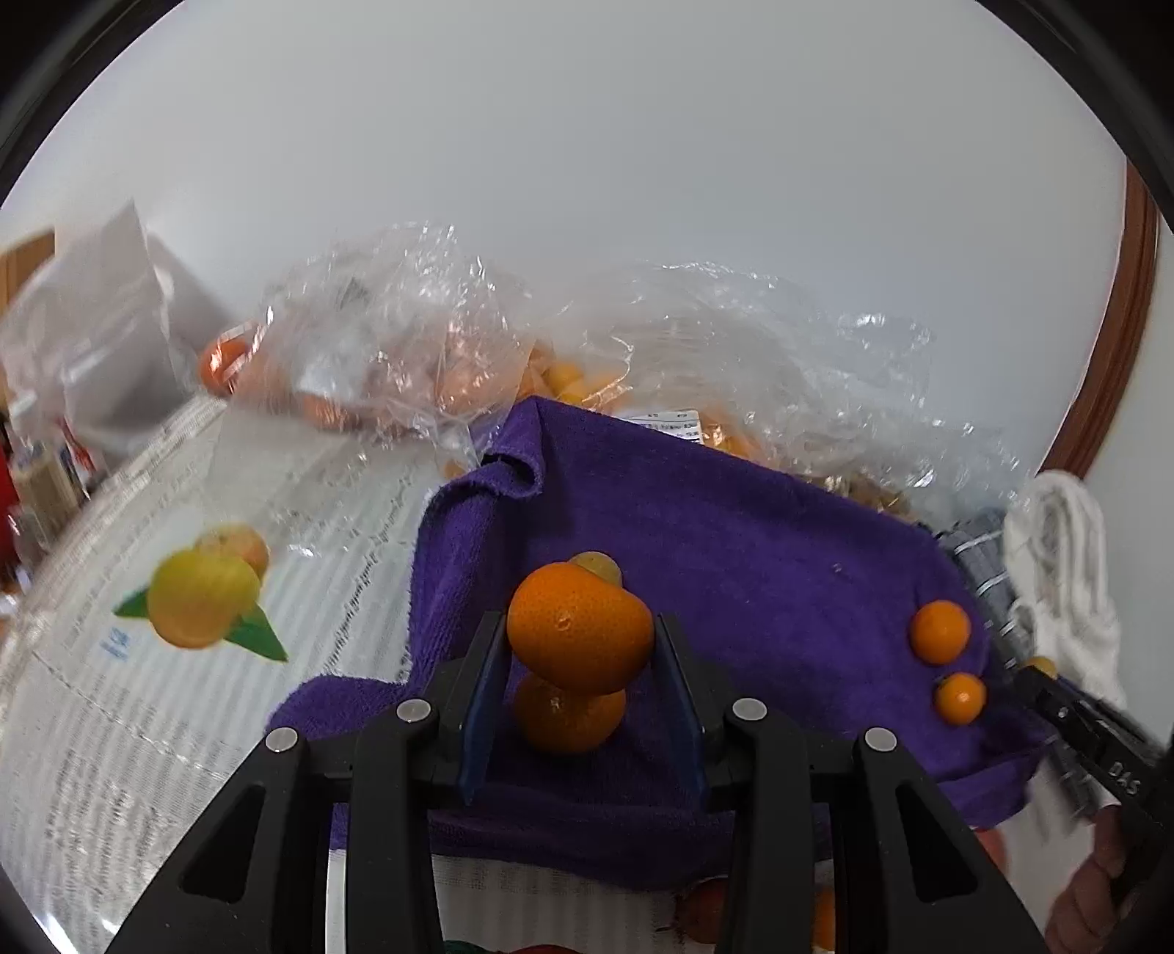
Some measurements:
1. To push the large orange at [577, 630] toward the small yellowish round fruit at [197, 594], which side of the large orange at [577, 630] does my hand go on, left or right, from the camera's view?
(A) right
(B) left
A
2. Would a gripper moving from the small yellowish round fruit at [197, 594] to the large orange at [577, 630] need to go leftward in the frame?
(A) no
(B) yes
A
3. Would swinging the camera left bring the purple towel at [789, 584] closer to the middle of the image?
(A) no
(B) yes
A
